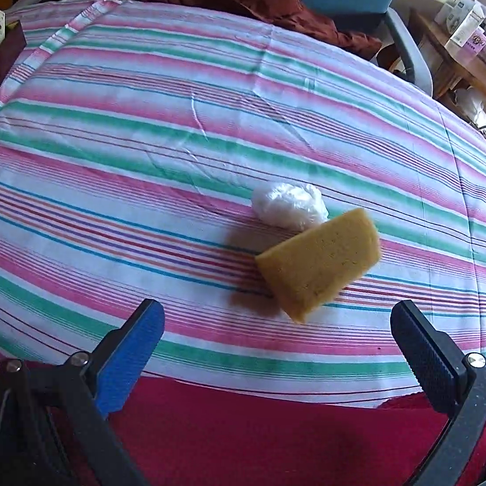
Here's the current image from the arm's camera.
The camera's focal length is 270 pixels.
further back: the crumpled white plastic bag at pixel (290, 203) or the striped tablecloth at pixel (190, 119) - the striped tablecloth
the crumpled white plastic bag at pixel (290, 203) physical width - 0.035 m
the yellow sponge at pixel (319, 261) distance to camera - 0.173 m
